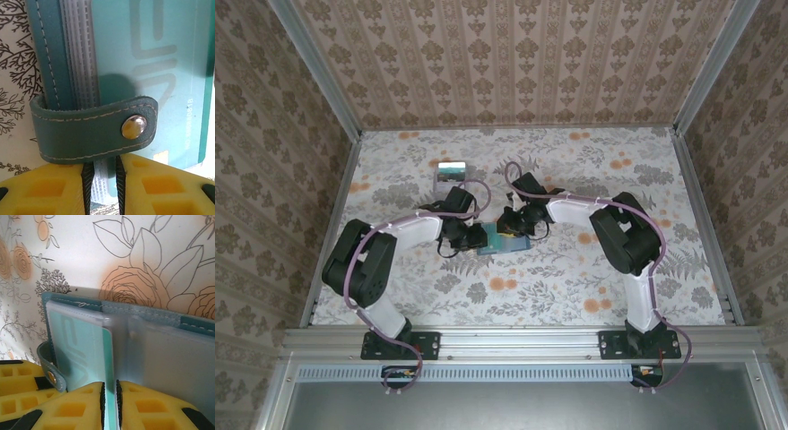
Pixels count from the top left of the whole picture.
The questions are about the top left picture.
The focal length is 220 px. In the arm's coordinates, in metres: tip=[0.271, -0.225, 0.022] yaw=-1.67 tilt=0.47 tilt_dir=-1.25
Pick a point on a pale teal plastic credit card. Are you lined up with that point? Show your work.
Pale teal plastic credit card: pixel (156, 58)
Going straight down, the gripper lands at: (105, 162)
Error right in the picture ≈ 0.020 m
Error up in the picture ≈ 0.044 m
Picture right, in the arm's axes = (cos(yaw), sin(yaw)) = (cos(-1.67), sin(-1.67)) = (-0.099, -0.995)
Picture up, in the arm's axes = (-sin(yaw), cos(yaw)) = (0.995, -0.099)
Move = error right * picture right + error up * picture up = 0.020 * (-0.099, -0.995) + 0.044 * (0.995, -0.099) = (0.042, -0.024) m
Goal = tip + move = (0.271, -0.225) + (0.042, -0.024) = (0.313, -0.249) m
Distance to move = sqrt(0.042^2 + (-0.024)^2) = 0.048 m
Lined up (within 0.02 m)? 0.048 >= 0.02, so no
